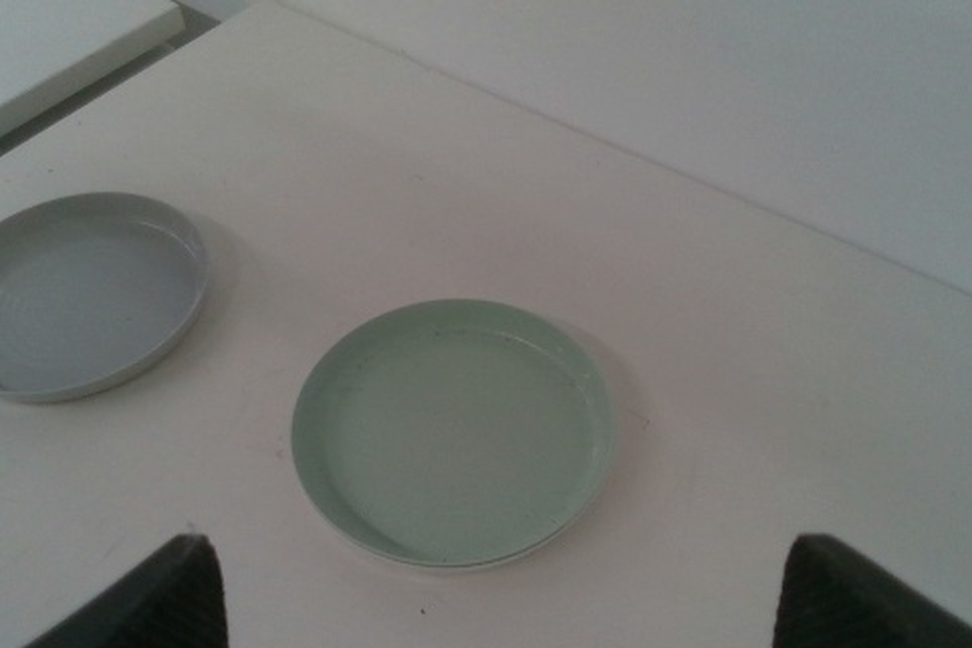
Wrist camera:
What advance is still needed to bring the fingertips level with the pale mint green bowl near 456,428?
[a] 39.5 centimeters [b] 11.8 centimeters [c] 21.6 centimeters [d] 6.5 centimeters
a
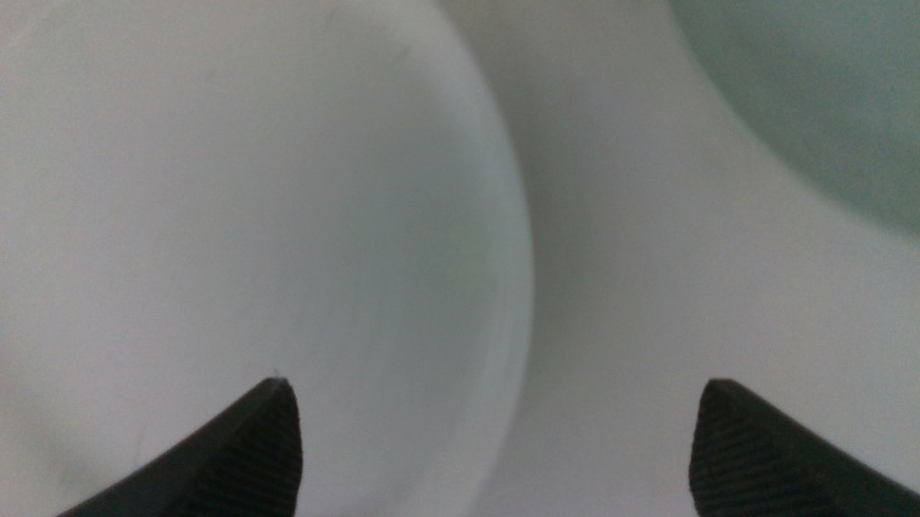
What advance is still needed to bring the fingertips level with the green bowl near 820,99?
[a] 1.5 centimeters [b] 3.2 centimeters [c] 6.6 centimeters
c
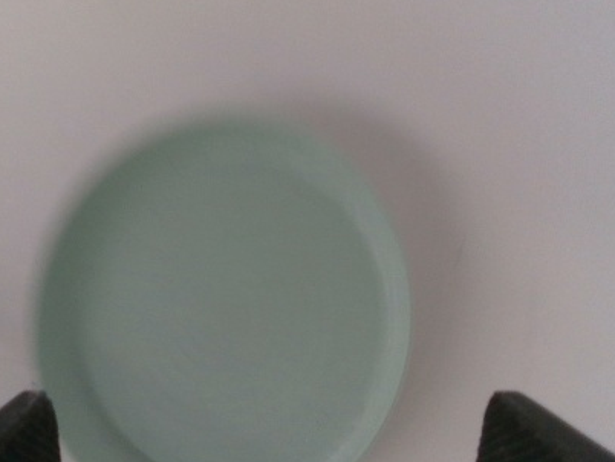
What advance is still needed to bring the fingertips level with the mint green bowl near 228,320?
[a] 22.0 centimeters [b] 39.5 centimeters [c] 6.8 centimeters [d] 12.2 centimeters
a
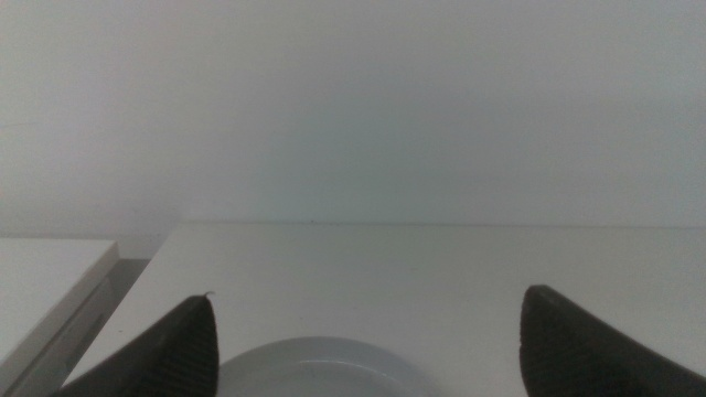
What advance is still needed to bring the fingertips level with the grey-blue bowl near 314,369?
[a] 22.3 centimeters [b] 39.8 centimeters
a
